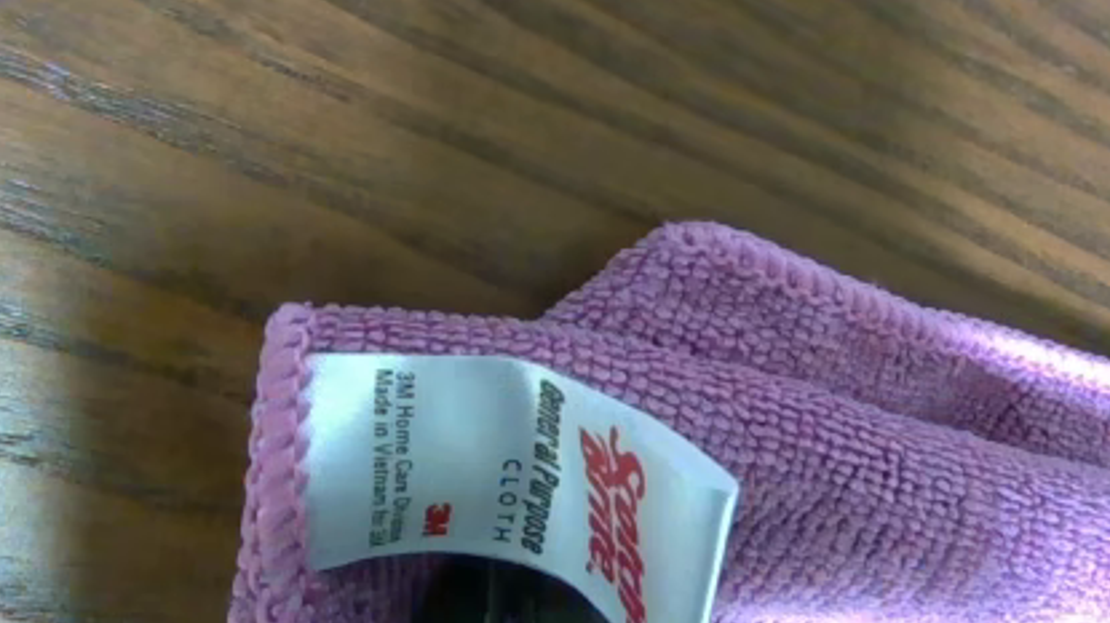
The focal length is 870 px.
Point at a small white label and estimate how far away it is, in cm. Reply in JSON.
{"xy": [477, 458], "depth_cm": 8.1}
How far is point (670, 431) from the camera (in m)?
0.078
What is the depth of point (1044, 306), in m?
0.121
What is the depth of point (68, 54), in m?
0.078
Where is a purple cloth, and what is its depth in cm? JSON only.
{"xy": [1041, 560], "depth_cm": 10.3}
